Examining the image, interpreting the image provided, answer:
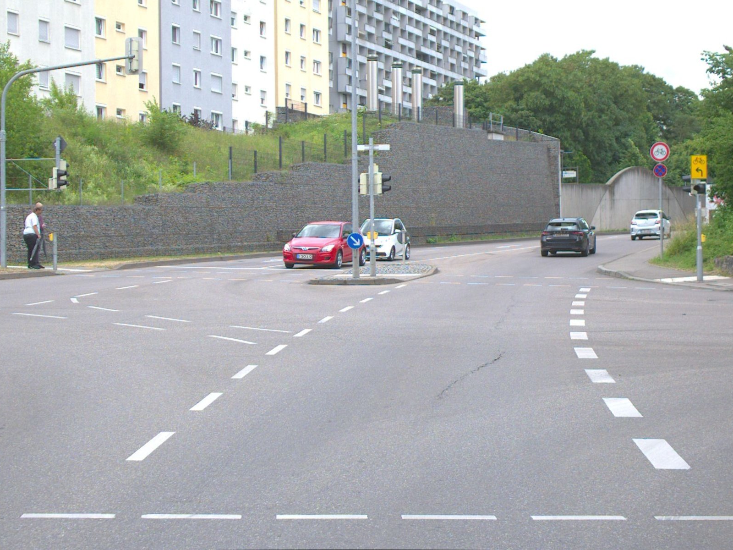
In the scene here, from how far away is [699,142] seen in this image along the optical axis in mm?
50211

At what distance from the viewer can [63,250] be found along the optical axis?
4844cm

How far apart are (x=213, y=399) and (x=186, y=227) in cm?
4260

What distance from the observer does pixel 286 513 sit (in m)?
9.04

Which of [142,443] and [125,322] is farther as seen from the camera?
[125,322]

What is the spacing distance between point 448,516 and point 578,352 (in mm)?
11987

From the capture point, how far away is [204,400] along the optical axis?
14722mm

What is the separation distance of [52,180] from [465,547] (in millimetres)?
46960

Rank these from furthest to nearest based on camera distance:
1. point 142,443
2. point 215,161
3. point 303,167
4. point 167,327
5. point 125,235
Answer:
1. point 303,167
2. point 215,161
3. point 125,235
4. point 167,327
5. point 142,443

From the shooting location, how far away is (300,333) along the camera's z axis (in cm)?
2317

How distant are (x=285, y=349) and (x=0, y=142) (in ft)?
102

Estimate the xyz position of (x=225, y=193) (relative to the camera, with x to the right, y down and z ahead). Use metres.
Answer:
(-5.42, -3.13, 60.33)

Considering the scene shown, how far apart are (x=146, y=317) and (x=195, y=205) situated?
31809 mm

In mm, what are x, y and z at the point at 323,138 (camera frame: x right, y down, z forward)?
(-2112, -6685, 77260)

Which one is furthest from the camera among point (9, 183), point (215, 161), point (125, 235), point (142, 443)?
point (215, 161)

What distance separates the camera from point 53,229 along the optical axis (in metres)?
44.2

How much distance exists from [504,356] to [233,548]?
12.3 m

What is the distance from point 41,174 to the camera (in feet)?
174

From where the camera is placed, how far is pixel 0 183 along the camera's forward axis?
49.0 metres

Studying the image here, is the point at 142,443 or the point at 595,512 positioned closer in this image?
the point at 595,512

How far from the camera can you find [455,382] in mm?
16705

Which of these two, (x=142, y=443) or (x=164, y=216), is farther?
(x=164, y=216)

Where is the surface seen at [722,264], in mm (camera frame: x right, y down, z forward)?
(9974, -282, 44109)
